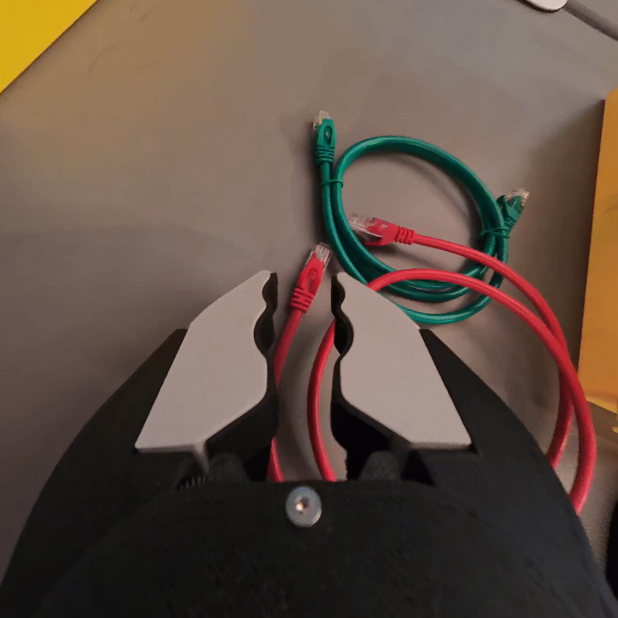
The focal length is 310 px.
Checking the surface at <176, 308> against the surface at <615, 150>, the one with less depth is the surface at <176, 308>.
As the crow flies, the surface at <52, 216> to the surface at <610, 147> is 376 mm.
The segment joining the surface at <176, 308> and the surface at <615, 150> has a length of 325 mm.
